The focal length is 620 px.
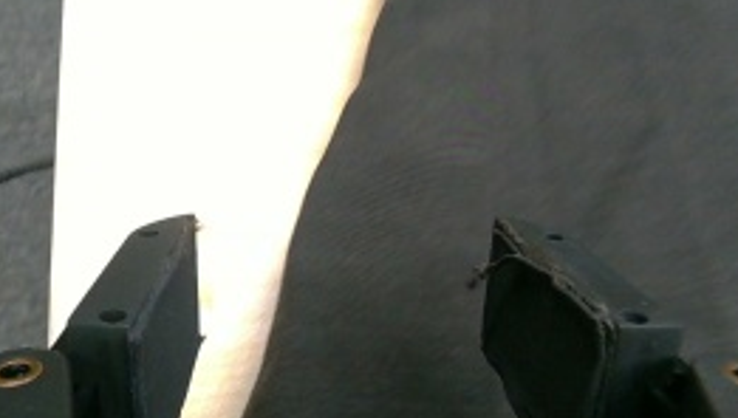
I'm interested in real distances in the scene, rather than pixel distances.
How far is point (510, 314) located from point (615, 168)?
11.2cm

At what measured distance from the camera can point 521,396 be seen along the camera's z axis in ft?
0.307

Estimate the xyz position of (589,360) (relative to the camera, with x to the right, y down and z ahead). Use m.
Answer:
(0.026, 0.018, 0.076)

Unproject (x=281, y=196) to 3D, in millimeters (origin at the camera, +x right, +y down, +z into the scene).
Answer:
(-24, -3, 164)

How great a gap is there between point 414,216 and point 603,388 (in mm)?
96

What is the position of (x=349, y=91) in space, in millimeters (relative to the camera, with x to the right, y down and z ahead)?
(-7, -36, 191)

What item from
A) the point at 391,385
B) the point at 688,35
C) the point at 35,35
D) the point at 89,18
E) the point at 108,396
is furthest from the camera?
the point at 35,35

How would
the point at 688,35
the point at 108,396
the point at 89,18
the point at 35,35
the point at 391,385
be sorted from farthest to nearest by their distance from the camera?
the point at 35,35 > the point at 688,35 > the point at 89,18 > the point at 391,385 > the point at 108,396

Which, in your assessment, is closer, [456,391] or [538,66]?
[456,391]

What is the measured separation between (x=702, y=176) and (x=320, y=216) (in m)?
0.120

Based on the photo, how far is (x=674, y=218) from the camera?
0.186 meters

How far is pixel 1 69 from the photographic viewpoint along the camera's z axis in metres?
1.085

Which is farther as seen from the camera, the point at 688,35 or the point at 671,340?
the point at 688,35

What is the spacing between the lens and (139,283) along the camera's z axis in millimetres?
78

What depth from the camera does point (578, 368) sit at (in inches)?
3.09

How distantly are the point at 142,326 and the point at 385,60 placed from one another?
0.482 ft

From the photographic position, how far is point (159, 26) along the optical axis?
0.190 m

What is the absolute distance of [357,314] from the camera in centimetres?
14.5

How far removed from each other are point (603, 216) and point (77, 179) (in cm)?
14.4

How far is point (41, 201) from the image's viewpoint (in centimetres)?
95.4

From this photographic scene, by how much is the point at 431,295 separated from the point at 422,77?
78mm

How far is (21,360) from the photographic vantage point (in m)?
0.064

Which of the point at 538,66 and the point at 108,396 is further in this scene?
the point at 538,66
